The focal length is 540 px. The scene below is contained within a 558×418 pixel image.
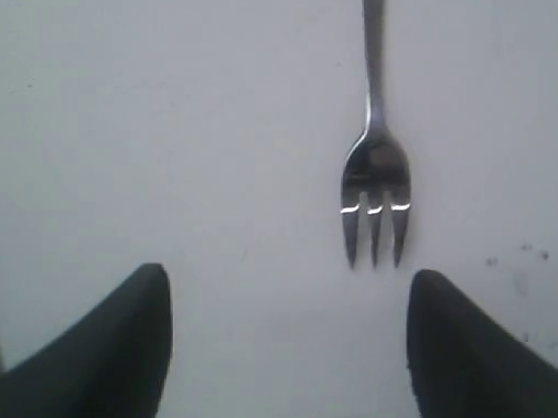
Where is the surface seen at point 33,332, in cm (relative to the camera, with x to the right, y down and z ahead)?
(-9.7, 4.9, 22.1)

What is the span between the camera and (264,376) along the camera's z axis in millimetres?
219

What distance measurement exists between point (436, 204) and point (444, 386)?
10.1cm

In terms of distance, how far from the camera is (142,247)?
211 mm

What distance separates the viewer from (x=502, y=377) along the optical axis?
0.288ft

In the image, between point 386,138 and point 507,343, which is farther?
point 386,138

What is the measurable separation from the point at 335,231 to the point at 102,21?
11.4 cm

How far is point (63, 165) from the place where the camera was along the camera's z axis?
0.676 ft

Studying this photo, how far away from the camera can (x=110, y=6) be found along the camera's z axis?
0.634ft

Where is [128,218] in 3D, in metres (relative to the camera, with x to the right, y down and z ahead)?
(-0.057, 0.004, 0.209)

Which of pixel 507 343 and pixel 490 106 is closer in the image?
pixel 507 343

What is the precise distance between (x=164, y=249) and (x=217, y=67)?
2.82 inches

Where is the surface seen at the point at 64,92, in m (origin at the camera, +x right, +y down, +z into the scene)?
(-0.078, -0.043, 0.200)

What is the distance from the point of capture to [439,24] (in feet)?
0.616

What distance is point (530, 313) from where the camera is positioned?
0.680 ft

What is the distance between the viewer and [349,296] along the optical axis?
0.210 meters

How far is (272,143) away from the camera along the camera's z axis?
0.200 m

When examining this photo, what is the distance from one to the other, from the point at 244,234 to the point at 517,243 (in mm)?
102

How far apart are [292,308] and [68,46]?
12.7 centimetres

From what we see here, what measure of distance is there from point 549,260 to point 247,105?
0.414 feet

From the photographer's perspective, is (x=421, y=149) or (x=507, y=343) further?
(x=421, y=149)
